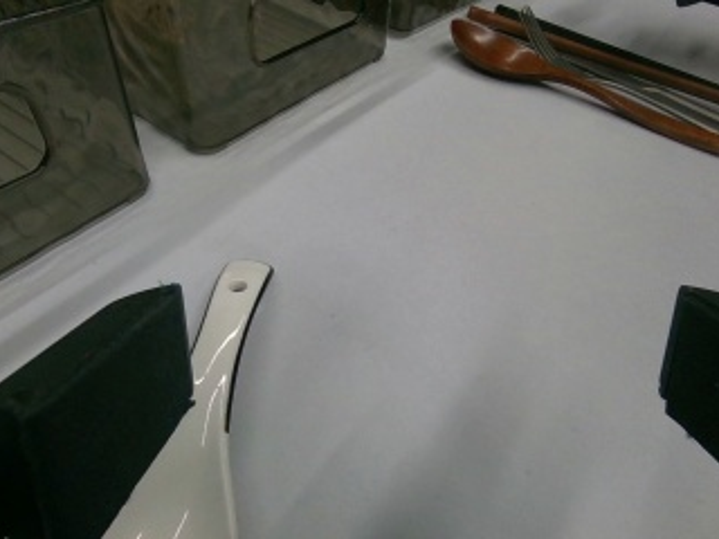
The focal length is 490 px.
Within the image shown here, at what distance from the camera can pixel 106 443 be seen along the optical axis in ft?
0.217

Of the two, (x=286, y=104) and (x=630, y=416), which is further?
(x=286, y=104)

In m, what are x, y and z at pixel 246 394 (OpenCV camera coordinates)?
(-0.036, 0.039, 0.156)

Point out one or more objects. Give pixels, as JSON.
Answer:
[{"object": "white ceramic spoon", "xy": [201, 414]}]

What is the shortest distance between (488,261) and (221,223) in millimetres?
111

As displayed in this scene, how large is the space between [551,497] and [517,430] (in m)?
0.022

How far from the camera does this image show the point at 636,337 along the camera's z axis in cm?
18.4

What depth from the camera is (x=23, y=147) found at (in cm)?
16.3

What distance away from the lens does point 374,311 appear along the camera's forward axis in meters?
0.181

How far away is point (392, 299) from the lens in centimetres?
18.5

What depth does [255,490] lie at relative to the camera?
13.8 centimetres

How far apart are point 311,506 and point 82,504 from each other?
8.6cm

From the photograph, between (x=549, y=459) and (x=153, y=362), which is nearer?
(x=153, y=362)

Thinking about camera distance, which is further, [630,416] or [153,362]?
[630,416]

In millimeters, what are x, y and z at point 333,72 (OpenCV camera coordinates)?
(-14, -109, 270)

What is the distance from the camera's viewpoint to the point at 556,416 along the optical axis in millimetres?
160

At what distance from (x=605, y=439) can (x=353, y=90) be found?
0.707ft

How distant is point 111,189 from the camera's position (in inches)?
7.63
